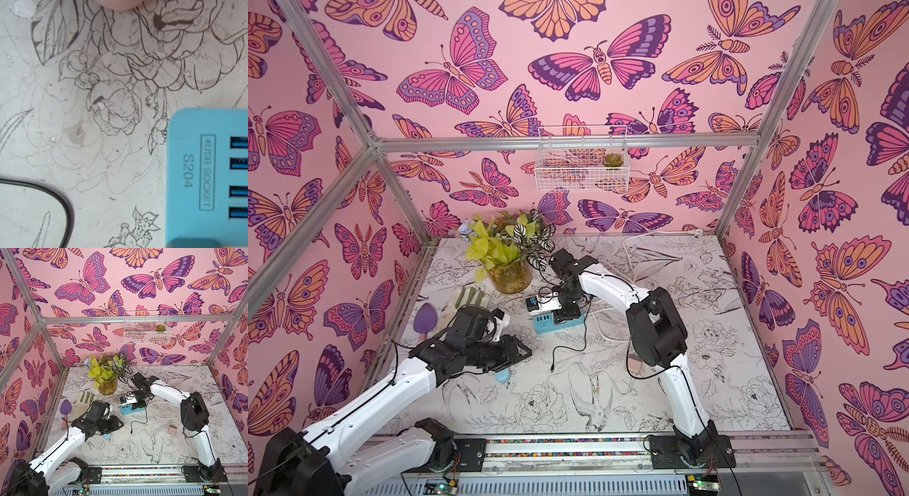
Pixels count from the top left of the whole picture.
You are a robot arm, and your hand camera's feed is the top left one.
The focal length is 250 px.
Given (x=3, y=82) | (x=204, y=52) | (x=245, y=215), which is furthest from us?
(x=3, y=82)

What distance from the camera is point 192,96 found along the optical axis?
143 millimetres

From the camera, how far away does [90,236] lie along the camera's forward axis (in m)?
0.151

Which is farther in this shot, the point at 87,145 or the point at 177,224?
the point at 87,145

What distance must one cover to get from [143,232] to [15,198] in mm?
74

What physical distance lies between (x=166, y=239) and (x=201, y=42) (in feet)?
0.338

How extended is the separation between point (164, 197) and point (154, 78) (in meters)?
0.066

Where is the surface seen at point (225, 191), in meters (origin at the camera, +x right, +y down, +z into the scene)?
(0.046, 0.028, 0.105)

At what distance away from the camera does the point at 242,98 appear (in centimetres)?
13.7

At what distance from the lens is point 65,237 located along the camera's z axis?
0.153 metres

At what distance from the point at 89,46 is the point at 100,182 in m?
0.073

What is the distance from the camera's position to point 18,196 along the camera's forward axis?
0.161 m

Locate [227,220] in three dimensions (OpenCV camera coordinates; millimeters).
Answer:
(47, 41, 103)

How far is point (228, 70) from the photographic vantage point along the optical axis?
0.139 meters

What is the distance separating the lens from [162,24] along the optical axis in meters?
0.149

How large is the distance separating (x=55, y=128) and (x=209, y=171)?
92 mm

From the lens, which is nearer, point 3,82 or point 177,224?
point 177,224

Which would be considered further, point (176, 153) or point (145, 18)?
point (145, 18)

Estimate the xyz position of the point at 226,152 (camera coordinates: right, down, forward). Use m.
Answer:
(0.048, 0.012, 0.107)

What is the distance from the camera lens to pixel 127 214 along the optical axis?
147mm

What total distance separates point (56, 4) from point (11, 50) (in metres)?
0.035

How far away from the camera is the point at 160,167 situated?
145mm

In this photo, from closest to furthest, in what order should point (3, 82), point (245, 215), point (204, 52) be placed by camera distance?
1. point (245, 215)
2. point (204, 52)
3. point (3, 82)
